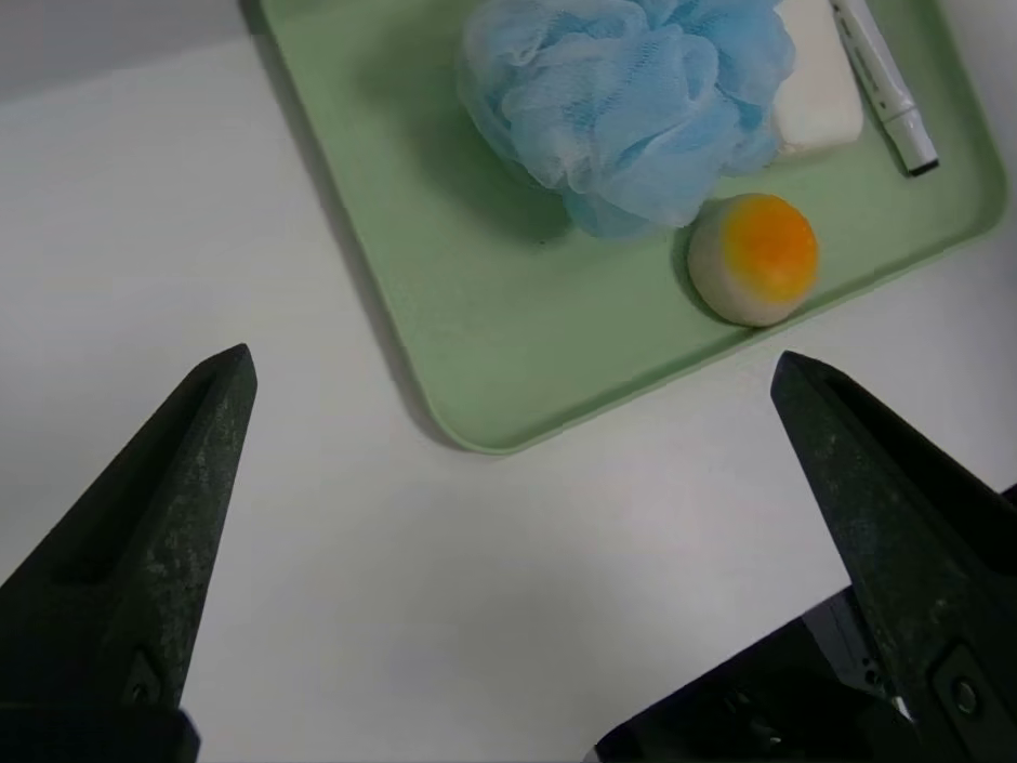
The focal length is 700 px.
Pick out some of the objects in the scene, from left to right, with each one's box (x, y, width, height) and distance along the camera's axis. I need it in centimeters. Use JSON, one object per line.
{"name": "green tray", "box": [261, 0, 745, 453], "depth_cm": 33.5}
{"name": "blue mesh bath sponge", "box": [459, 0, 336, 238], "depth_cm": 26.4}
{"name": "orange and white ball", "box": [687, 194, 132, 133], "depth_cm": 33.5}
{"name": "white soap bar", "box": [772, 0, 92, 159], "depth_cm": 35.9}
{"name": "white marker pen", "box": [831, 0, 108, 176], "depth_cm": 38.9}

